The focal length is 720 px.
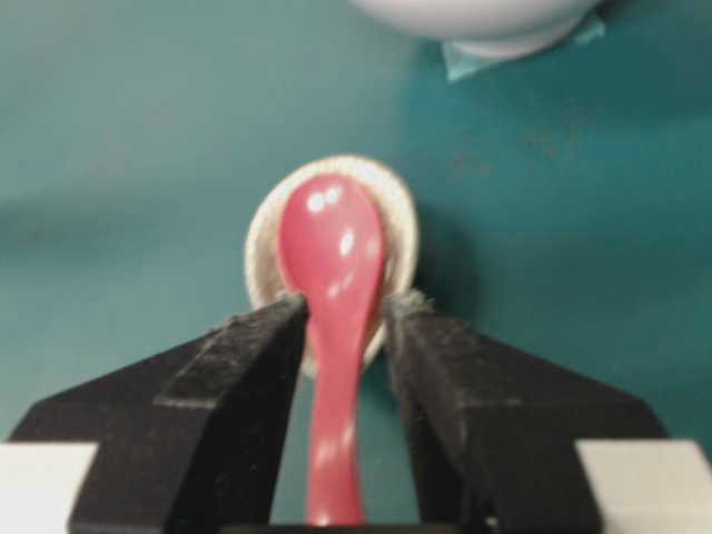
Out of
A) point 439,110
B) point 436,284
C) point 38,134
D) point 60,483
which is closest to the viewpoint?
point 60,483

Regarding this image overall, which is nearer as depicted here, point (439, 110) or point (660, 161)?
point (660, 161)

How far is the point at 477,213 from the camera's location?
0.269m

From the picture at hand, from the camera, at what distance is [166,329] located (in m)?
0.290

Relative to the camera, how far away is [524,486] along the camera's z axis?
0.252ft

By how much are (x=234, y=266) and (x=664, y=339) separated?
0.540 feet

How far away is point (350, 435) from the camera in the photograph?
7.72 inches

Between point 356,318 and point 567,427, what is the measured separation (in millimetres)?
135

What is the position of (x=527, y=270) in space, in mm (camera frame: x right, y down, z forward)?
(60, -2, 247)

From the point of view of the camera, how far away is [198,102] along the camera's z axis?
368mm

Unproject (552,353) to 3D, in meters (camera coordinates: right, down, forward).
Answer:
(0.063, 0.024, 0.227)

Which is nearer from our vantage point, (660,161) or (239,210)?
(660,161)

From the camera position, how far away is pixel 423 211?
0.278 meters

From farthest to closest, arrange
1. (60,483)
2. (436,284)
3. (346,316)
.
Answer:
(436,284)
(346,316)
(60,483)

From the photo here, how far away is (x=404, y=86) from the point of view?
1.056 ft

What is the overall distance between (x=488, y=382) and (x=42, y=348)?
25.9cm

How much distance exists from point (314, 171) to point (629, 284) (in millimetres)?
114

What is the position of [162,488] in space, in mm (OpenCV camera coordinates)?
(-20, 22, 75)

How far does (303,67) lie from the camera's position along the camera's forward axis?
35.4 centimetres

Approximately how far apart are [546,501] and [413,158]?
23.2cm

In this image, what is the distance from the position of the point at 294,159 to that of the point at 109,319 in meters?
0.105

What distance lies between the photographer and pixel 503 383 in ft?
0.322
